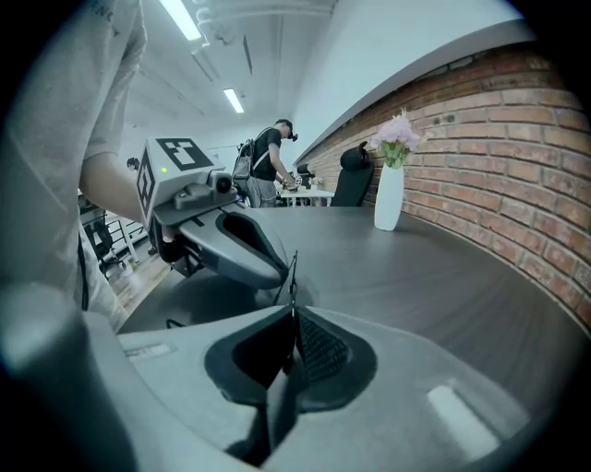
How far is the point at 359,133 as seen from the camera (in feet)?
3.021

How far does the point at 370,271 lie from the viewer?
0.204 m

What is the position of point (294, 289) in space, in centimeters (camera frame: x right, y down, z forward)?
(-0.4, 7.0, 17.7)

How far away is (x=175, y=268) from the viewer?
0.151m

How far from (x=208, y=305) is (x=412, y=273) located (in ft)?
1.005

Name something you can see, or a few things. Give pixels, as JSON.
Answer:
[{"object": "person", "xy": [270, 166]}, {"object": "brick wall", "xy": [518, 176]}]

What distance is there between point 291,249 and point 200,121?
5640 millimetres

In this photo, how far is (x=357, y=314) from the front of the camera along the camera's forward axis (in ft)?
0.441

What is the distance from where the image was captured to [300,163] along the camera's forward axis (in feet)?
10.825

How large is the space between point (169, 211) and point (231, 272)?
80 millimetres

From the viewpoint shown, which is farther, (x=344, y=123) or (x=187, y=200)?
(x=344, y=123)

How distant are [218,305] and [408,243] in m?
0.409

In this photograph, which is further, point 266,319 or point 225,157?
point 225,157

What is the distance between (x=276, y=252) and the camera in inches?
5.50

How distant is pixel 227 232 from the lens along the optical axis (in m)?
0.125

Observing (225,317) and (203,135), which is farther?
(203,135)

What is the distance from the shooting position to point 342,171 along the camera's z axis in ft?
3.751

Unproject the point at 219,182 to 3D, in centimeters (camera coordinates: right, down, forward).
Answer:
(-8.5, -5.9, 13.4)
